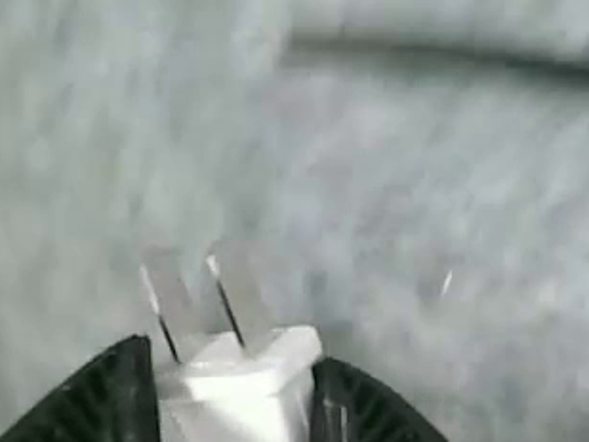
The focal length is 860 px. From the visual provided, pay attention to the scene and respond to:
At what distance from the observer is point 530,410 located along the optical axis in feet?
0.451

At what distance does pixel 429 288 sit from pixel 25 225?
0.210 feet

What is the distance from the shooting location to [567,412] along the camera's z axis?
0.137 meters

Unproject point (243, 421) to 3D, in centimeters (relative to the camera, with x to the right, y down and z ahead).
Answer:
(-0.7, 2.8, 11.8)

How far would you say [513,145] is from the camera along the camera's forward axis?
120 millimetres

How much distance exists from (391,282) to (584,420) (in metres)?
0.039

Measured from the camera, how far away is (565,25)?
0.368ft

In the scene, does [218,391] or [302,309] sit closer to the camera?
[218,391]

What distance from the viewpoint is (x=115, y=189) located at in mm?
131

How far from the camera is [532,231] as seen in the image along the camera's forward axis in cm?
12.5

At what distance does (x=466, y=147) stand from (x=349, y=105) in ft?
0.057

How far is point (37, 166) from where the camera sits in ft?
0.429

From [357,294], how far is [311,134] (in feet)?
0.088

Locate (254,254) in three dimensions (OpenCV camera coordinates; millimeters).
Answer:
(-6, 5, 132)

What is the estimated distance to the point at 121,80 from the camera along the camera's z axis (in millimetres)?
123

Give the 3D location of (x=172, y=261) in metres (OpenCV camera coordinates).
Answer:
(-0.019, 0.006, 0.134)

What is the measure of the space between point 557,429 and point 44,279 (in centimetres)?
8.6

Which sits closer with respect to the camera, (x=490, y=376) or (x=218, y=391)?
(x=218, y=391)

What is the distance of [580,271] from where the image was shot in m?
0.126

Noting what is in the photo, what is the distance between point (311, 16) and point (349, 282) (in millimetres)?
41
